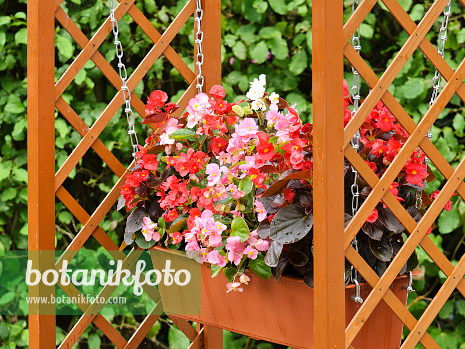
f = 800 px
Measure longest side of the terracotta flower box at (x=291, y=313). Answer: 0.54 m
